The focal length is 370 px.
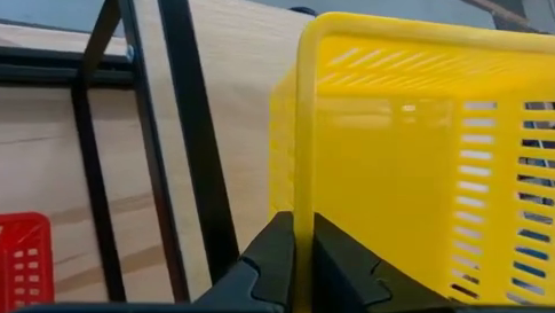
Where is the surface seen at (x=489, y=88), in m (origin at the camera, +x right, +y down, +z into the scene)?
(0.093, -0.030, 0.164)

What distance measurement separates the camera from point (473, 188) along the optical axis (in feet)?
0.578

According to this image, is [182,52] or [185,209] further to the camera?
[185,209]

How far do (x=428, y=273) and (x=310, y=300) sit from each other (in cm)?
11.4

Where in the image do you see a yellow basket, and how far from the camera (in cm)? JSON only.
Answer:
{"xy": [441, 163], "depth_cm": 17.9}

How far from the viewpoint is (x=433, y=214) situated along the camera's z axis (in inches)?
7.08

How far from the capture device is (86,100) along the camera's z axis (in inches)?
10.78

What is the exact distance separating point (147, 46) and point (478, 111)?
0.151m

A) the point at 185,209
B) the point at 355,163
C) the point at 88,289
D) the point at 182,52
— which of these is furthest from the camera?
the point at 88,289

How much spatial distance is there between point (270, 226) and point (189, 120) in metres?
0.050

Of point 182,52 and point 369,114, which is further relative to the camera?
point 369,114

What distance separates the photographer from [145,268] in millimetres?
276

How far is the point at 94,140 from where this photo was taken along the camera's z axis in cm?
27.3

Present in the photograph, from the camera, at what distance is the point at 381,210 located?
17.2cm

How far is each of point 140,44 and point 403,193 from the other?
135 mm

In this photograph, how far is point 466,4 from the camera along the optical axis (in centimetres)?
331.6

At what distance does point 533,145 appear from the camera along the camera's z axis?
0.514ft

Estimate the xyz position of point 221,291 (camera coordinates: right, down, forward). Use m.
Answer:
(-0.009, 0.023, 0.061)
